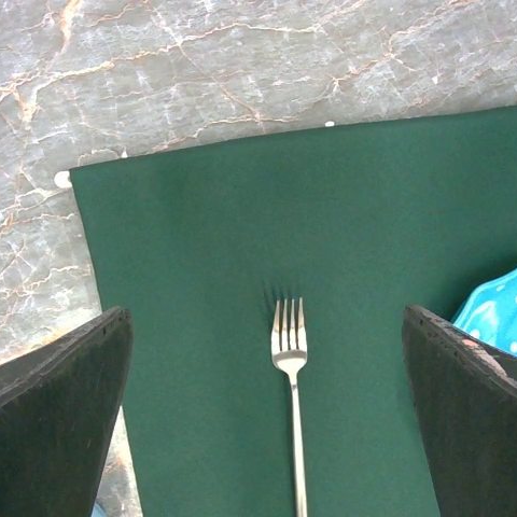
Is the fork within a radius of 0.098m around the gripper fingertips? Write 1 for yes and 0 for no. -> 0
